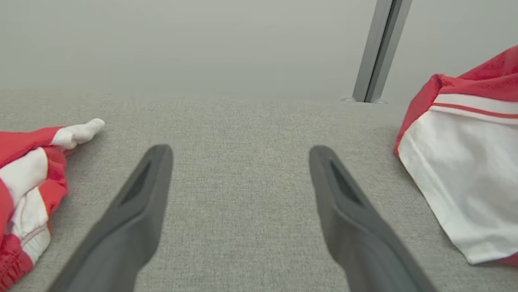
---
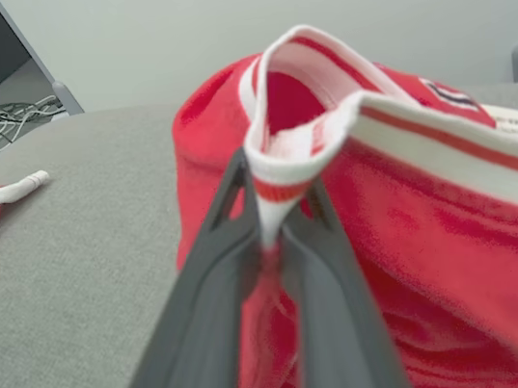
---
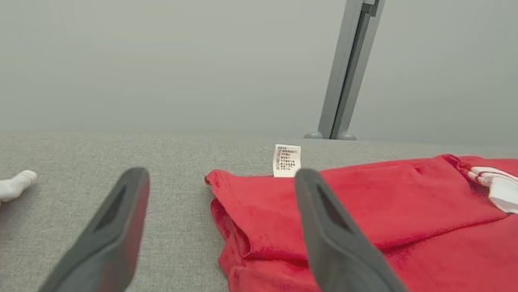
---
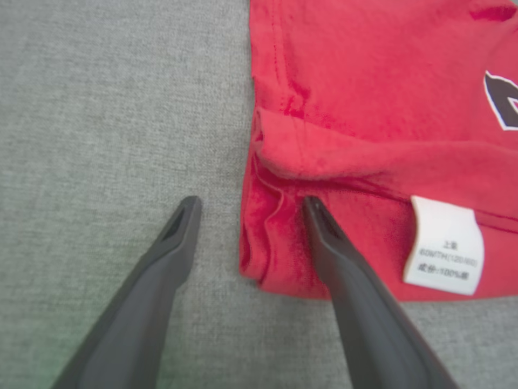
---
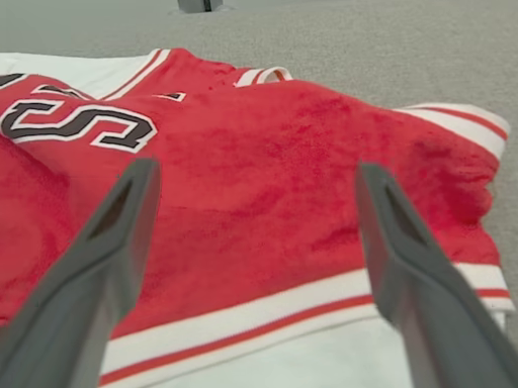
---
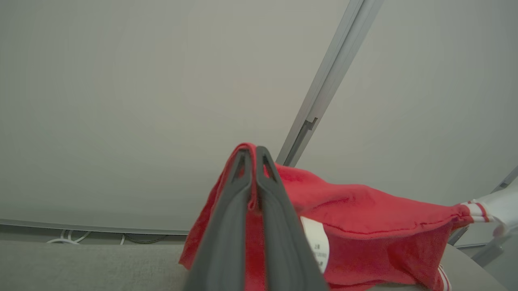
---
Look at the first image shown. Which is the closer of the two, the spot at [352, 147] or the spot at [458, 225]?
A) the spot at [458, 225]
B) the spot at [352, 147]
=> A)
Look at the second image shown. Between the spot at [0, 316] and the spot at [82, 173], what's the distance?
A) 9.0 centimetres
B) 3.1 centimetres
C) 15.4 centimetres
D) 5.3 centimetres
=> C)
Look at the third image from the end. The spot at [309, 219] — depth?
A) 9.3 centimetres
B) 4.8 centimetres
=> A)
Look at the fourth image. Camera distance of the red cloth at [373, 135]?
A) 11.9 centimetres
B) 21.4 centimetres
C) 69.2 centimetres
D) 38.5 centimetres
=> A)
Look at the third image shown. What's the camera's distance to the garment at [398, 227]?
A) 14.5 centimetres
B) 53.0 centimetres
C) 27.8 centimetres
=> C)
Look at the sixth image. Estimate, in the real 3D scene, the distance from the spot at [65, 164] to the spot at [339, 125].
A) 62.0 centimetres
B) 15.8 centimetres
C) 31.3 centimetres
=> A)
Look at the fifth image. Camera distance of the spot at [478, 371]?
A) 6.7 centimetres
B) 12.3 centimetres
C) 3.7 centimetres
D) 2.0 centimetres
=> A)
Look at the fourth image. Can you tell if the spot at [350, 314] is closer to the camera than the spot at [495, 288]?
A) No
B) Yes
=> B)
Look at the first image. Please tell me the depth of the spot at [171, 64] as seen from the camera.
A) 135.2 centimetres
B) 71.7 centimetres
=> B)
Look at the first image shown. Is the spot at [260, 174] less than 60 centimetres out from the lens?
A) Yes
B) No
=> A)
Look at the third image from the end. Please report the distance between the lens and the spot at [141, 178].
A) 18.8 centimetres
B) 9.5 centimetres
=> B)
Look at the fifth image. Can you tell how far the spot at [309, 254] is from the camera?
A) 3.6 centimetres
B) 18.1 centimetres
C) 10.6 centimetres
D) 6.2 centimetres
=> B)
